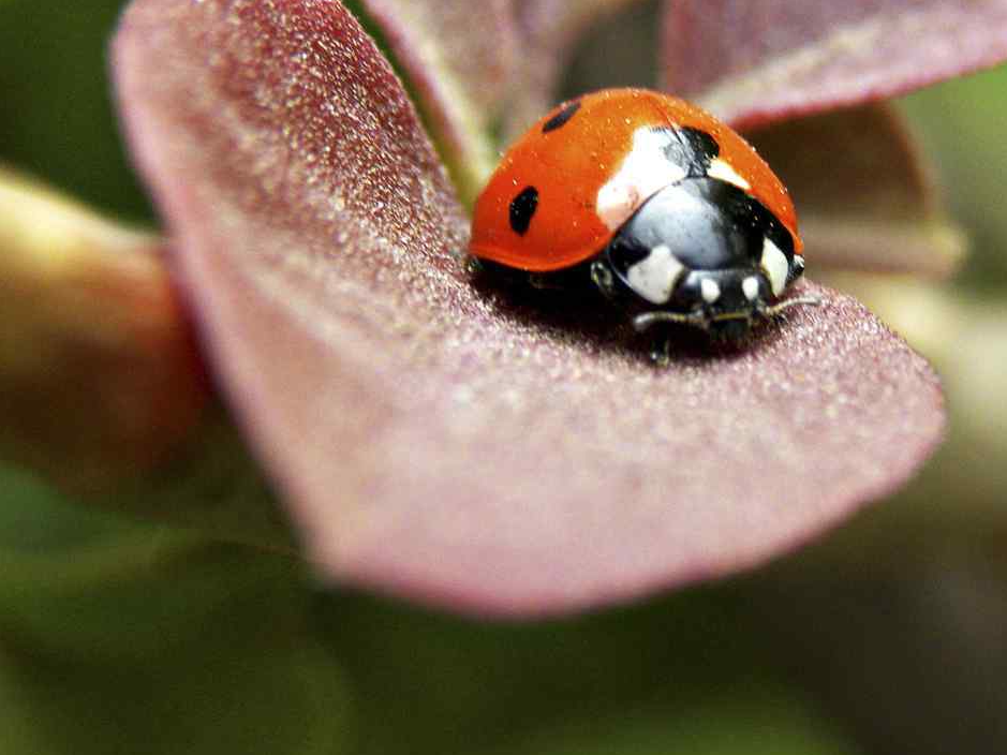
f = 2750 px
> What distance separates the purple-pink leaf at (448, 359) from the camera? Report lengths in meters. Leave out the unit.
0.041
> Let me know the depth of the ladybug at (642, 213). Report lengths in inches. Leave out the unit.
2.0
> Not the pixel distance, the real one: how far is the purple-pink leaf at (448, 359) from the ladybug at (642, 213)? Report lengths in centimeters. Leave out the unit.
1.0
